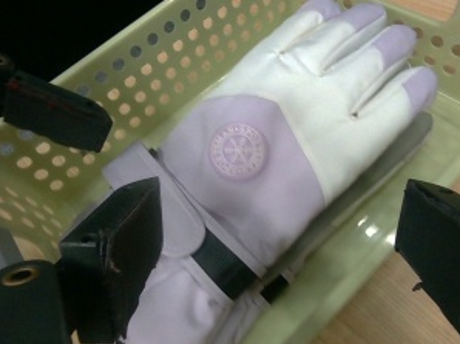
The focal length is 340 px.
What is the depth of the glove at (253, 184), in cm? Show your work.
Real span ≈ 8.9 cm
Opposite edges: (182, 120), (303, 228)
Span in pixels = √((303 - 182)² + (228 - 120)²) = 162 px
Distance = focal length · real span / span in pixels = 340 · 8.9 / 162 = 18.7 cm
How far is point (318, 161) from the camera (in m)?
0.17
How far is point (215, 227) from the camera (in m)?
0.16
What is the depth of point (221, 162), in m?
0.17
